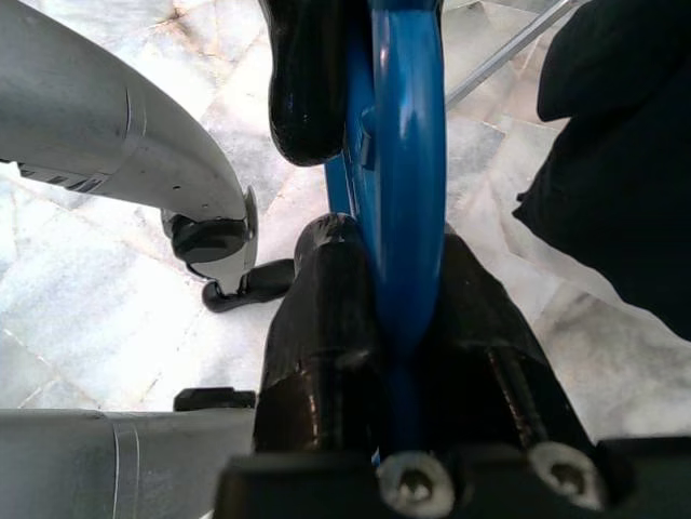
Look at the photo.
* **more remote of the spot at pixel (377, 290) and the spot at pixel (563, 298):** The spot at pixel (563, 298).
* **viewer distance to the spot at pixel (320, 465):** 6.0 cm.
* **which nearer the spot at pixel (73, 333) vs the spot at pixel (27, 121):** The spot at pixel (27, 121).
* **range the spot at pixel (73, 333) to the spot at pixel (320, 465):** 85.1 cm.
